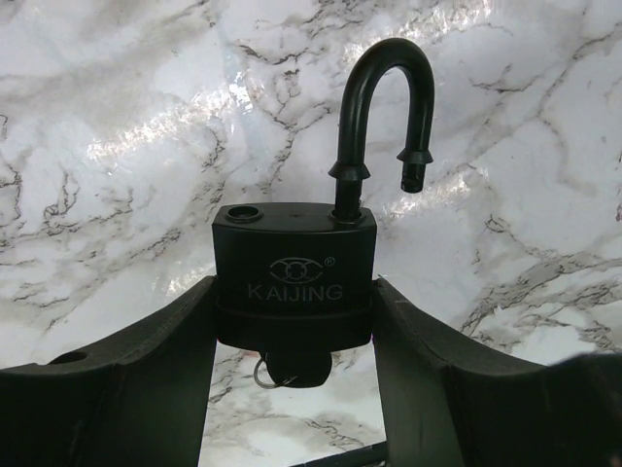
the point at x=245, y=137 z distance from camera (centimeters):
18.7
the point at x=358, y=405 z distance from camera (centimeters):
23.7
the point at x=353, y=138 z distance from camera (centimeters):
11.4
the point at x=583, y=88 z distance from camera (centimeters):
18.5
